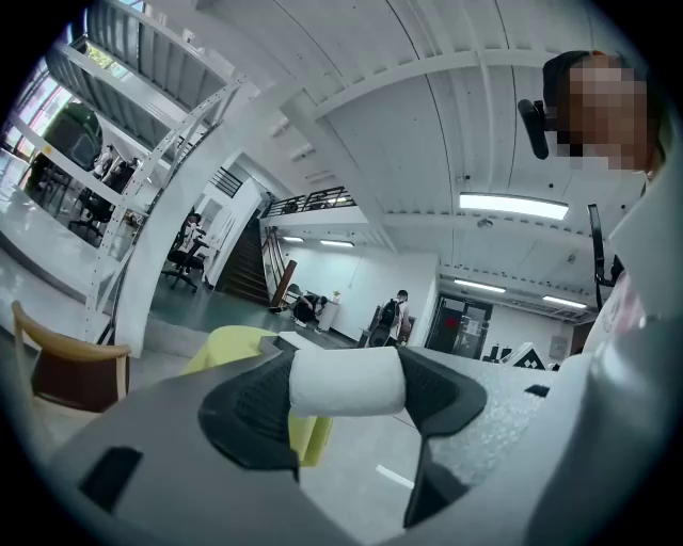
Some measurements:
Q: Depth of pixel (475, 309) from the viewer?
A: Roughly 4470 millimeters.
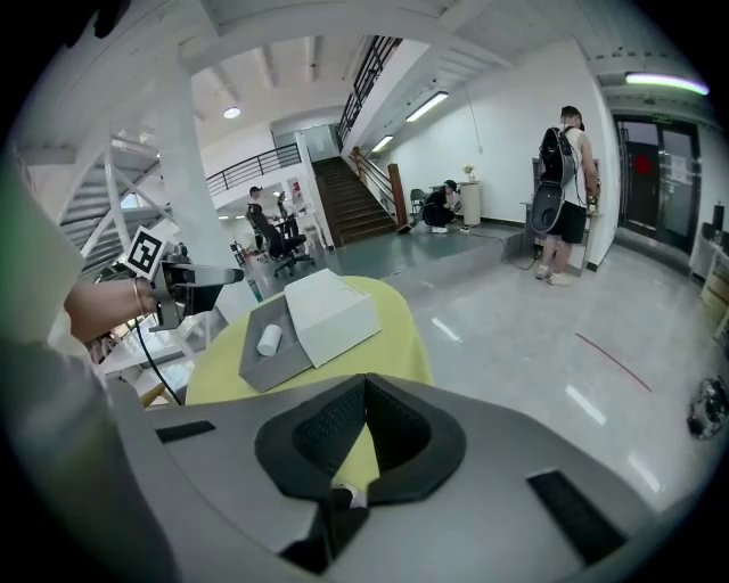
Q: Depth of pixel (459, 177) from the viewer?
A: Roughly 2773 millimeters.
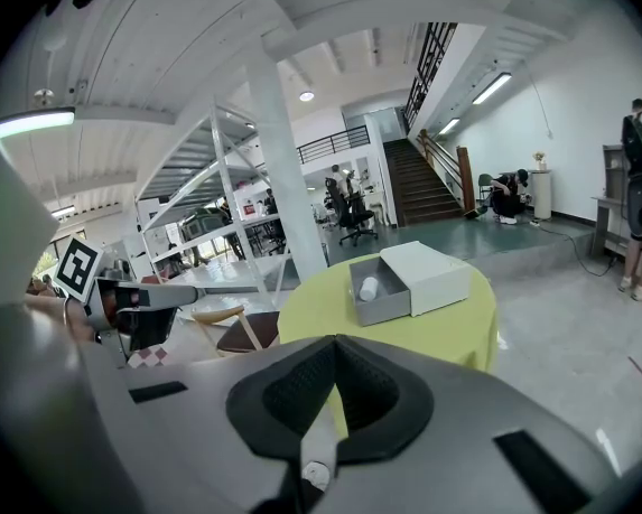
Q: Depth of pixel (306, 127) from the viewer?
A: Roughly 6502 millimeters.
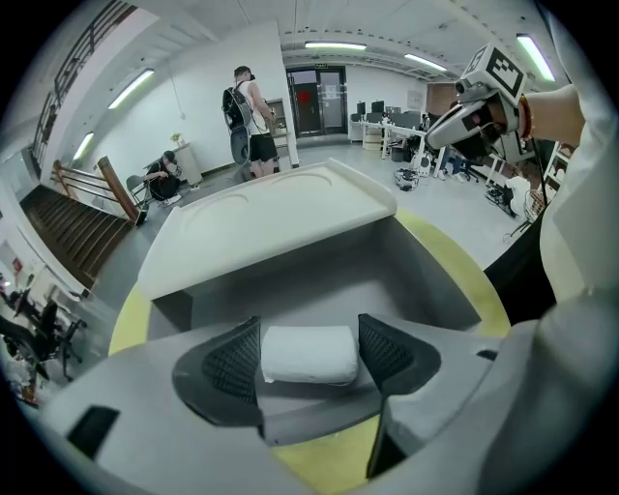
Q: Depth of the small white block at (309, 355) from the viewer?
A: Roughly 71 millimeters.
